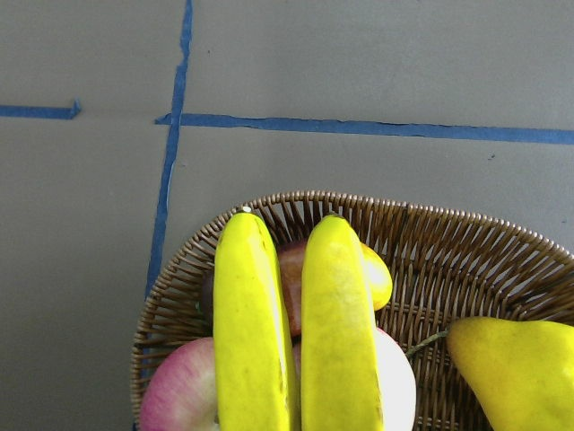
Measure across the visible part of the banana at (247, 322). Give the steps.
Physical size ~ 3.7 cm
Edges: (214, 325), (287, 320)
Size in the image = sqrt((287 - 214)**2 + (325 - 320)**2) = 73 px
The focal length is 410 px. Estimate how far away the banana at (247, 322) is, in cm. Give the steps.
Depth = focal length * physical size / size in the image = 410 * 3.7 / 73 = 20.8 cm
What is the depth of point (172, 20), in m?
0.35
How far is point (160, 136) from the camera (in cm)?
33.7
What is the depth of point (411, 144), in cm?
30.7
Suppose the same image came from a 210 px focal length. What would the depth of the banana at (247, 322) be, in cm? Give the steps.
Depth = focal length * physical size / size in the image = 210 * 3.7 / 73 = 10.6 cm
